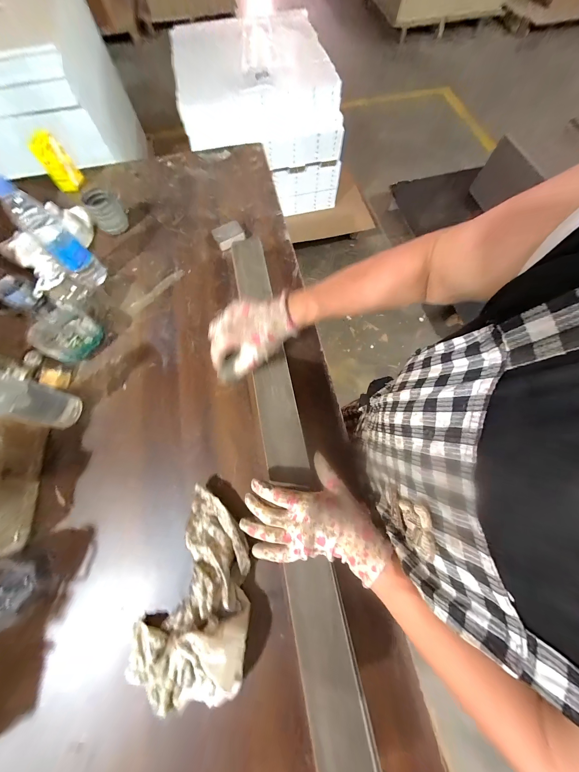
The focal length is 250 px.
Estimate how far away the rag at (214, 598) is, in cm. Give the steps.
Endpoints: (202, 486), (165, 717)
Real span ≈ 34.1 cm
Apparent span = sqrt((202 - 165)^2 + (717 - 486)^2) = 234 px
Distance = focal length * real span / apparent span = 250 * 34.1 / 234 = 36.4 cm
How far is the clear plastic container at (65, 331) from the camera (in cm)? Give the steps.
Endpoints: (33, 317), (99, 347)
Real span ≈ 14.9 cm
Apparent span = sqrt((99 - 33)^2 + (347 - 317)^2) = 72 px
Distance = focal length * real span / apparent span = 250 * 14.9 / 72 = 51.7 cm
